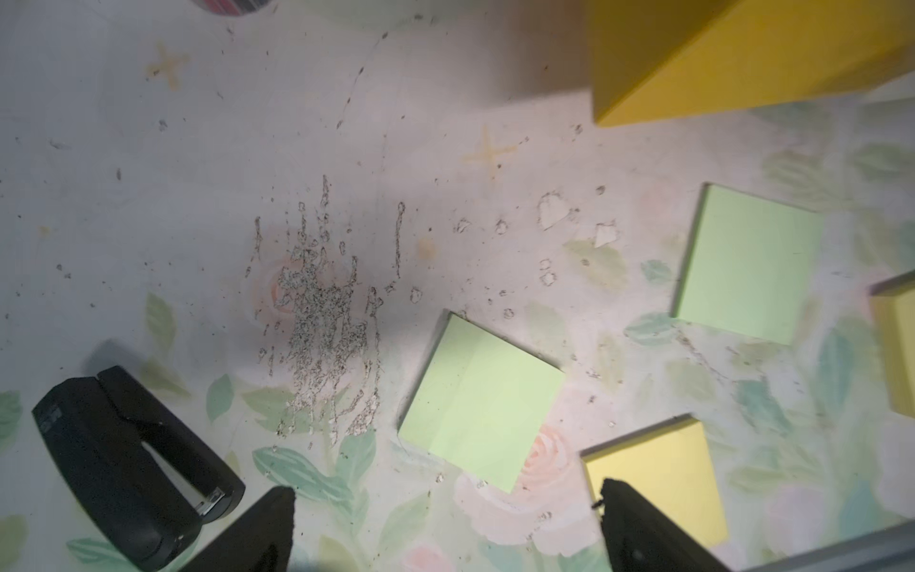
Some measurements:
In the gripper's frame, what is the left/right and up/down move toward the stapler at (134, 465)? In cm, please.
Left by 16.3 cm / down by 5.5 cm.
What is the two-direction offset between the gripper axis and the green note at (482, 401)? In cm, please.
Right by 2.1 cm / down by 4.9 cm.
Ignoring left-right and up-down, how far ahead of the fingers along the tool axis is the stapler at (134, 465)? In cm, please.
5.1 cm.
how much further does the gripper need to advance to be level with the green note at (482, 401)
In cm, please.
8.8 cm.
